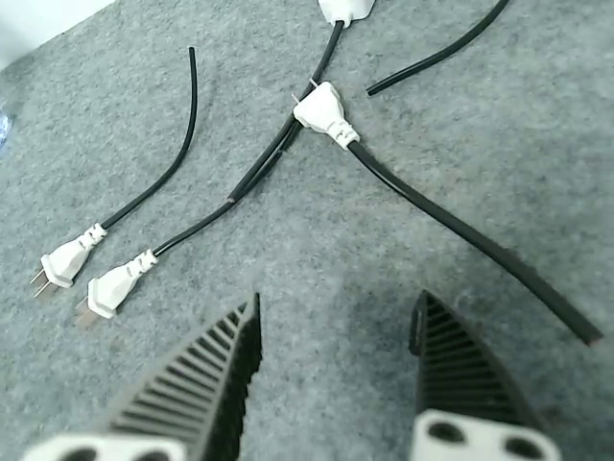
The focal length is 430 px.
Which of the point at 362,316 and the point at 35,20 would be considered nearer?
the point at 362,316

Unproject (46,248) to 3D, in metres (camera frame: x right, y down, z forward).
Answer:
(-0.158, 0.010, 0.265)

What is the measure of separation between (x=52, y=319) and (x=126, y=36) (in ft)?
0.740

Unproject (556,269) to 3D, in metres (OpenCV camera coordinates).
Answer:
(0.091, 0.013, 0.157)

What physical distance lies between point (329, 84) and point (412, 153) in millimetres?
70

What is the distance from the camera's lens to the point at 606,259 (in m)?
0.153

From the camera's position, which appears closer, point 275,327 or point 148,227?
point 275,327

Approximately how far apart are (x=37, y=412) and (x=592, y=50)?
1.011 feet

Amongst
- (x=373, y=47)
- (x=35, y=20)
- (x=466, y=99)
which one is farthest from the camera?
(x=35, y=20)

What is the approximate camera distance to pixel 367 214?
0.194 m

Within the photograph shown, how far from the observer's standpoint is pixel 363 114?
0.220 metres

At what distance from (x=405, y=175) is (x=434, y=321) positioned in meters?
0.100

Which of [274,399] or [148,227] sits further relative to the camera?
[148,227]

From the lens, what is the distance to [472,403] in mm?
81

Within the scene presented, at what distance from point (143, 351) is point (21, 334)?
88mm

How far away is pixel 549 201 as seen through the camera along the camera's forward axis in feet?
0.551

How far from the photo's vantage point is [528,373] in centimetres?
14.7

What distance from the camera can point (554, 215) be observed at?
6.50 inches

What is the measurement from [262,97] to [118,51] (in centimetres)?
15.6

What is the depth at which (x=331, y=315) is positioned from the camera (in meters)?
0.180

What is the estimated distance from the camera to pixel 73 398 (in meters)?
0.210

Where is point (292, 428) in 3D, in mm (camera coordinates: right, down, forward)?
(-5, 76, 167)

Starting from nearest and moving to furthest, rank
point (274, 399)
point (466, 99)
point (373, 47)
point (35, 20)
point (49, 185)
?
1. point (274, 399)
2. point (466, 99)
3. point (373, 47)
4. point (49, 185)
5. point (35, 20)
